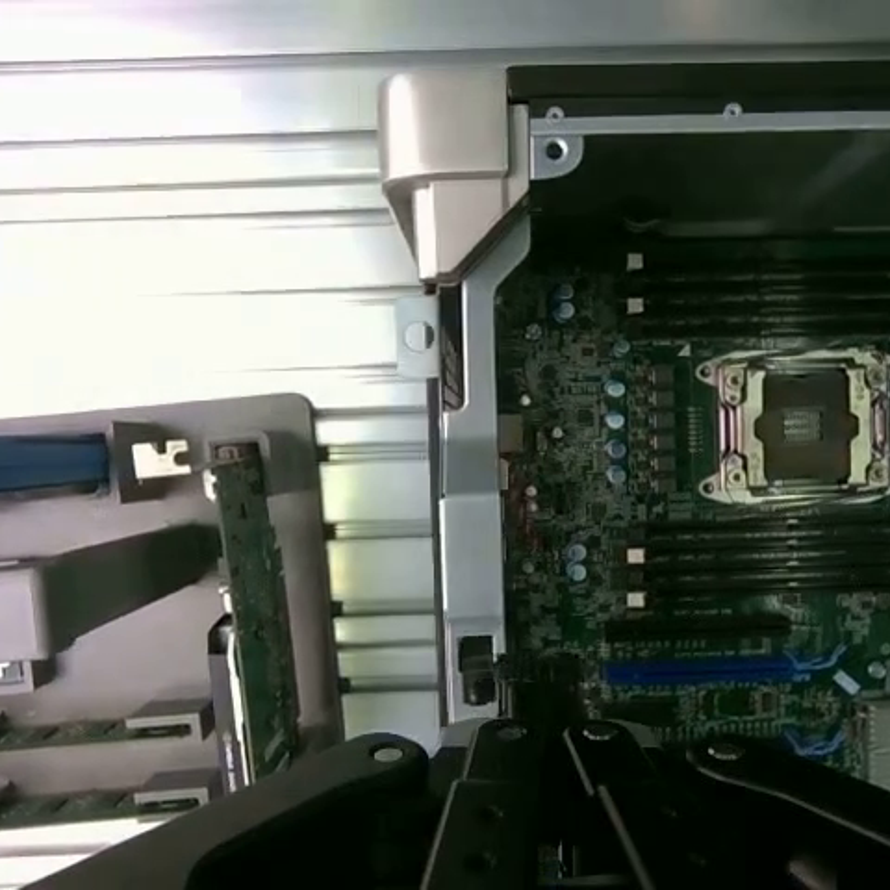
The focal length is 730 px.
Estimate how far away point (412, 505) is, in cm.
37.2
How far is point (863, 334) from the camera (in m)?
0.35
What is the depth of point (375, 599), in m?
0.37
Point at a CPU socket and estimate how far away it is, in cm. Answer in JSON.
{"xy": [801, 416], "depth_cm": 35.5}
